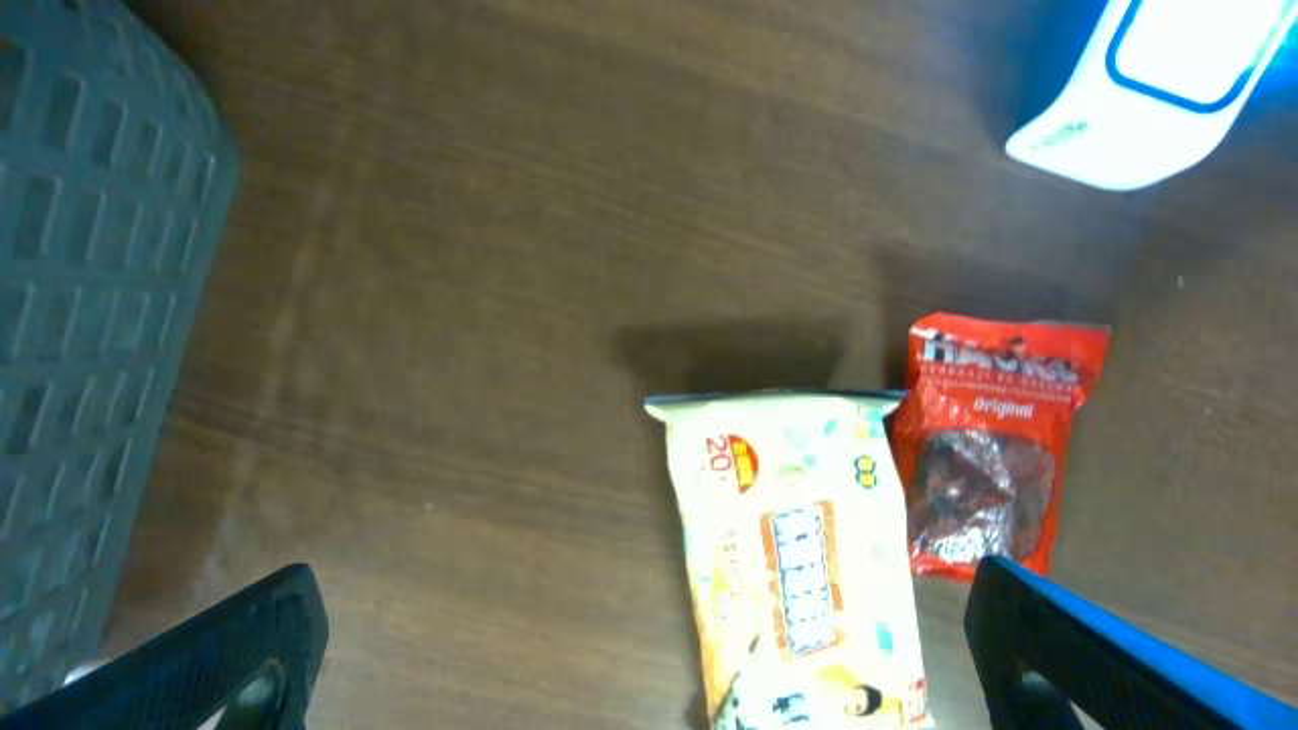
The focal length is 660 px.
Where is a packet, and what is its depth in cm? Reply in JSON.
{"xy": [781, 467], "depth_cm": 34.2}
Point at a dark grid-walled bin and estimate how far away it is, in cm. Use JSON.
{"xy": [118, 161], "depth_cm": 23.9}
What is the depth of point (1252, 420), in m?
0.410
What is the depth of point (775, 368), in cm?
38.3
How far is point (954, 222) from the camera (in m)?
0.389
